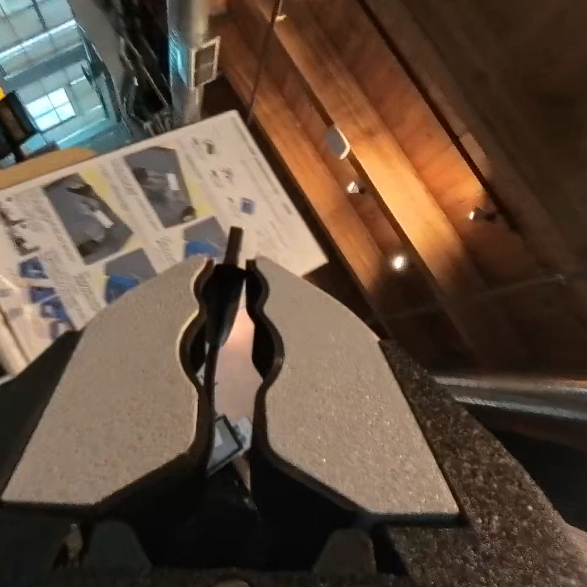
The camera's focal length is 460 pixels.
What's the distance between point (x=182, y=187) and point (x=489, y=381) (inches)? The Euclidean distance from point (x=182, y=187) to point (x=489, y=381) measures 118.8 in.
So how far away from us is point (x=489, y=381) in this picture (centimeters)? Relative to the camera, point (x=489, y=381) sits at a depth of 322.0 cm.
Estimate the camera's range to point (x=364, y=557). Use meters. Point (x=364, y=557) sits 0.061 m from the camera.
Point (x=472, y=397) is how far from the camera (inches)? In camera coordinates, point (x=472, y=397) has a depth of 133.0 in.
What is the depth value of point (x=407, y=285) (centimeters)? The distance from the camera to point (x=407, y=285) is 485.1 cm.
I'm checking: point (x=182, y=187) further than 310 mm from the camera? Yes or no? yes
